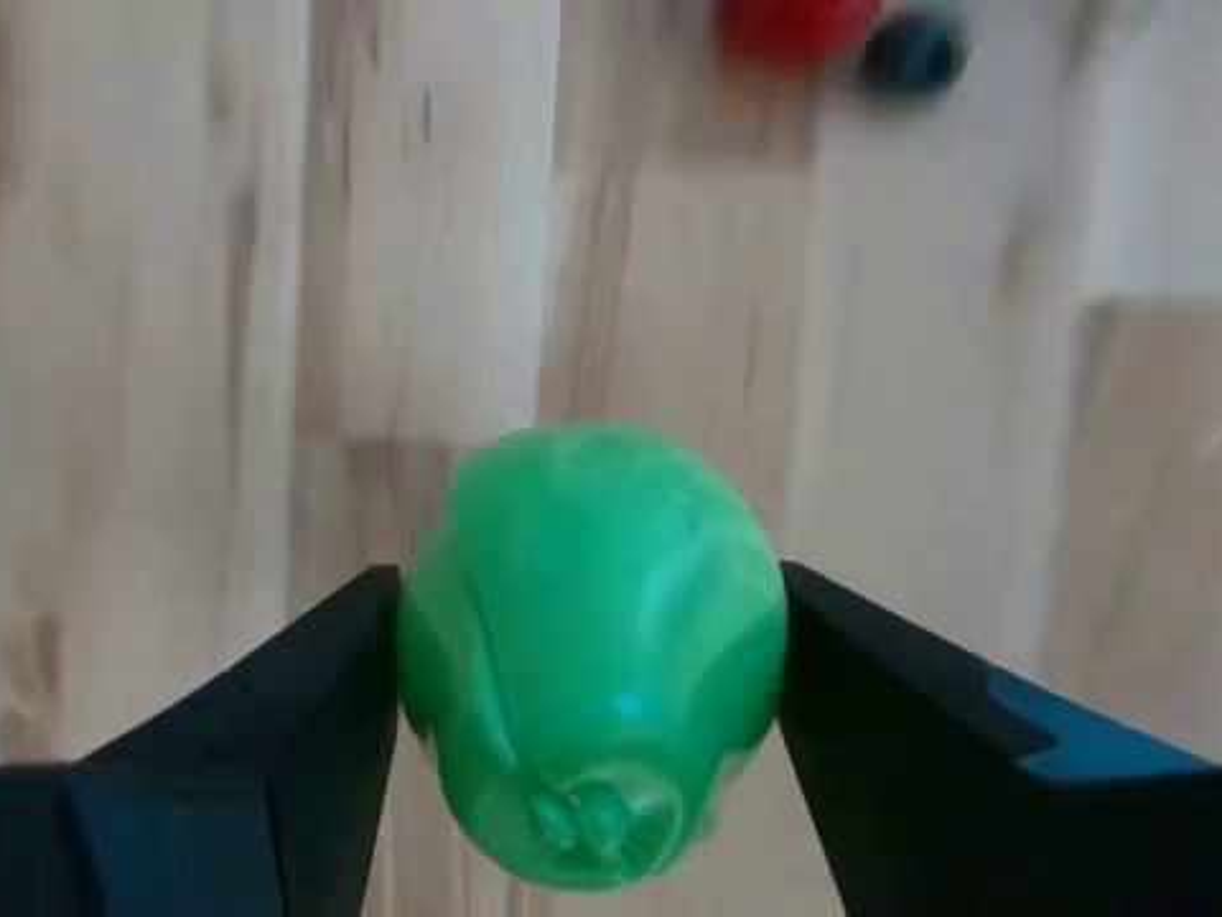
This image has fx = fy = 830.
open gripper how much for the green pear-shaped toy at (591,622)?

0.042 metres.

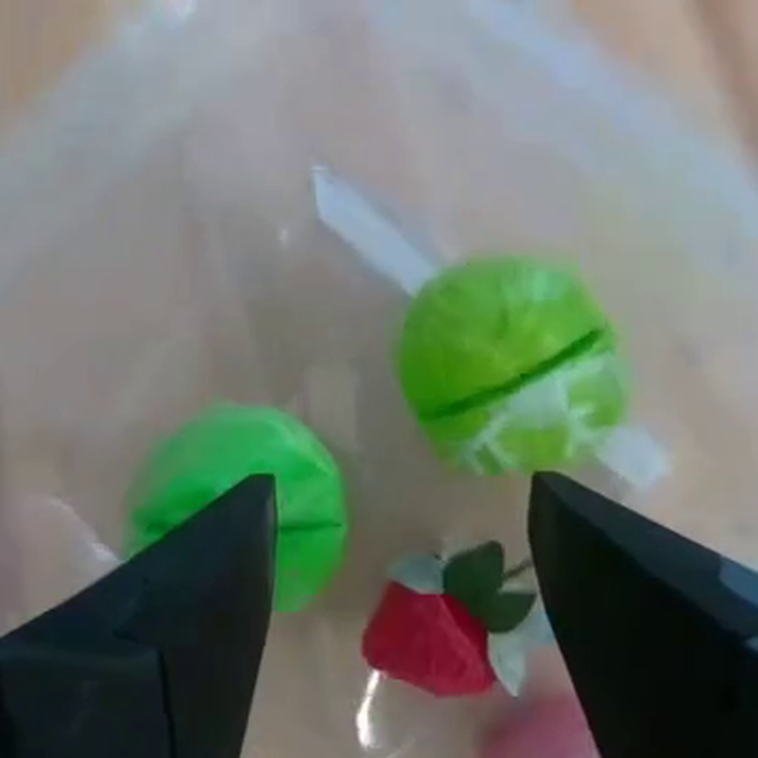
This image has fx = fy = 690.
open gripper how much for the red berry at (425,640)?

0.028 metres.

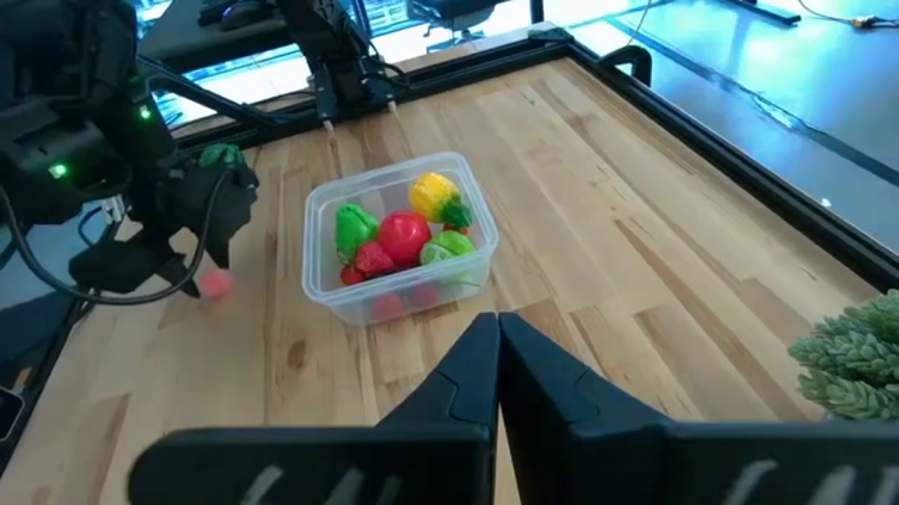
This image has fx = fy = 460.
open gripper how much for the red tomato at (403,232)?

0.047 metres.

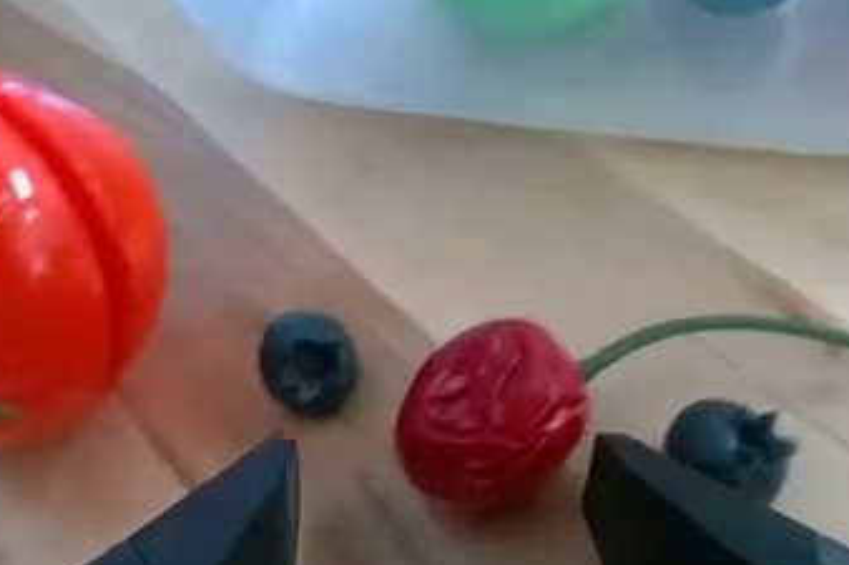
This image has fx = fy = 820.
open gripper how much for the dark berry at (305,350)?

0.015 metres.

